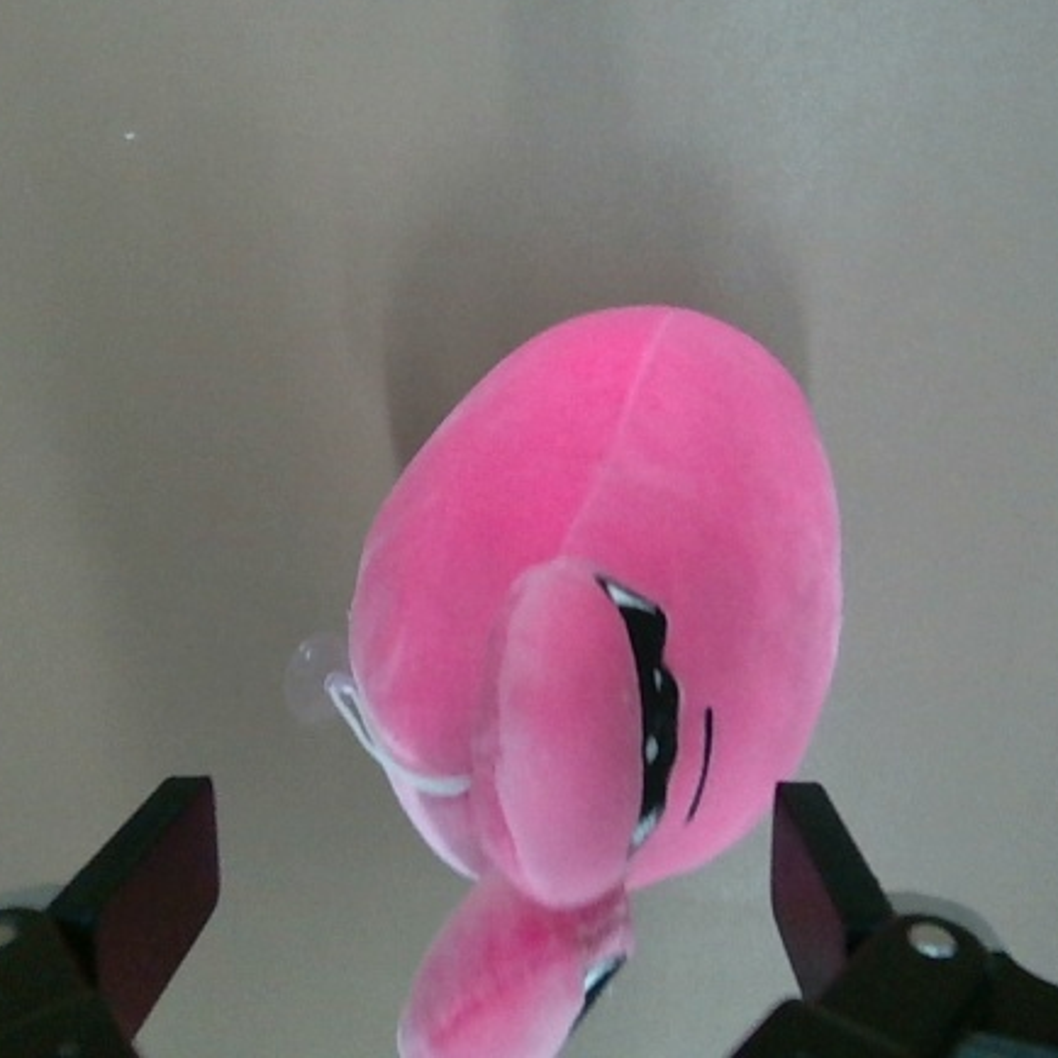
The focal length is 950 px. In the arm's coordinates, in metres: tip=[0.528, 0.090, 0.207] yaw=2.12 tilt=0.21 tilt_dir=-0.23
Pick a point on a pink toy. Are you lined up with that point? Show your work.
Pink toy: pixel (593, 625)
Going straight down, the gripper lands at: (496, 840)
Offset right in the picture ≈ 0.017 m
Offset up in the picture ≈ 0.037 m
Picture right, in the arm's axes = (cos(yaw), sin(yaw)) = (cos(2.12), sin(2.12)) = (-0.522, 0.853)
Picture up, in the arm's axes = (-sin(yaw), cos(yaw)) = (-0.853, -0.522)
Move = offset right × picture right + offset up × picture up = 0.017 × (-0.522, 0.853) + 0.037 × (-0.853, -0.522) = (-0.040, -0.005) m
New position = tip + move = (0.528, 0.090) + (-0.040, -0.005) = (0.488, 0.085) m
Length of the move = √((-0.040)² + (-0.005)²) = 0.040 m
Lined up (within 0.02 m)? 0.040 ≥ 0.02, so no
